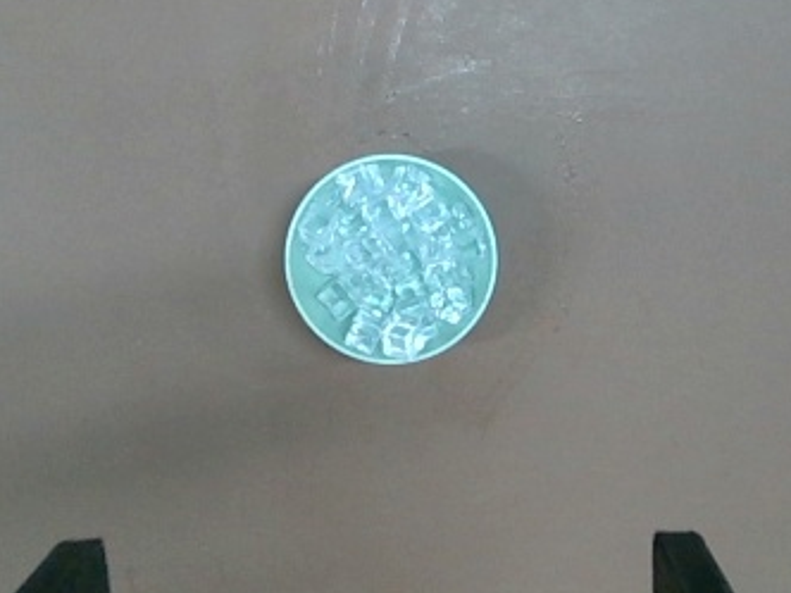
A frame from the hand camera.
### Determine whether the green bowl at pixel (320, 294) is wider than 60 mm. True or false?
true

